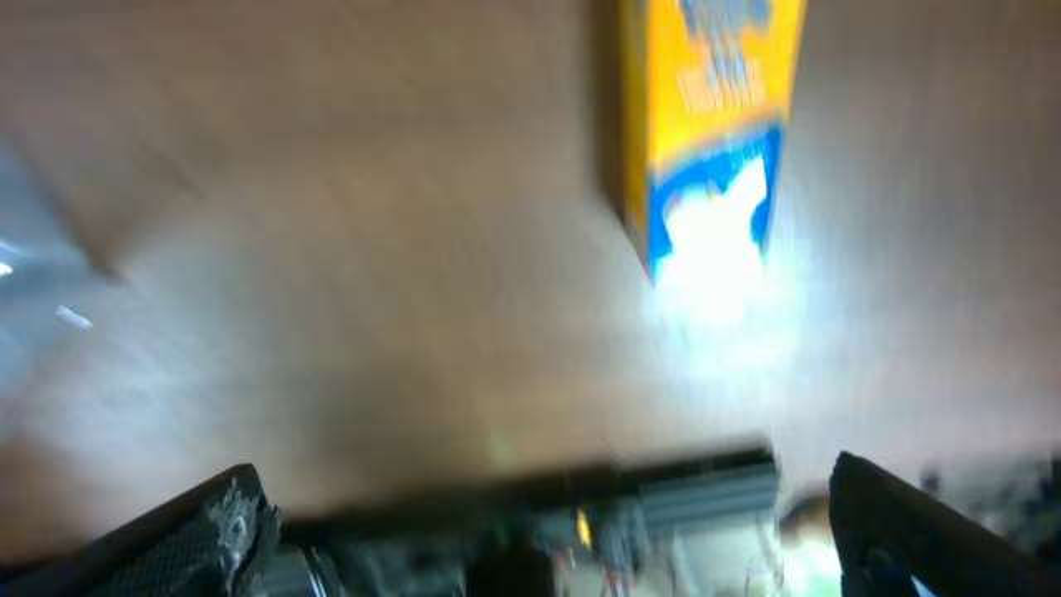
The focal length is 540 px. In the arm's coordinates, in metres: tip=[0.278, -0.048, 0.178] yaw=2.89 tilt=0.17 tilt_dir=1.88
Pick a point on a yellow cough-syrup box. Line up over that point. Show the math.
Yellow cough-syrup box: pixel (708, 48)
Where the gripper would land: (490, 149)
Gap right in the image ≈ 0.080 m
Gap up in the image ≈ 0.050 m
Image right, in the arm's axes = (cos(yaw), sin(yaw)) = (cos(2.89), sin(2.89)) = (-0.969, 0.249)
Image up, in the arm's axes = (-sin(yaw), cos(yaw)) = (-0.249, -0.969)
Move = gap right × image right + gap up × image up = 0.080 × (-0.969, 0.249) + 0.050 × (-0.249, -0.969) = (-0.090, -0.029) m
Target = tip + move = (0.278, -0.048) + (-0.090, -0.029) = (0.188, -0.077) m
Distance to move = √((-0.090)² + (-0.029)²) = 0.095 m
Lined up before the move (within 0.02 m)? 0.095 ≥ 0.02, so no
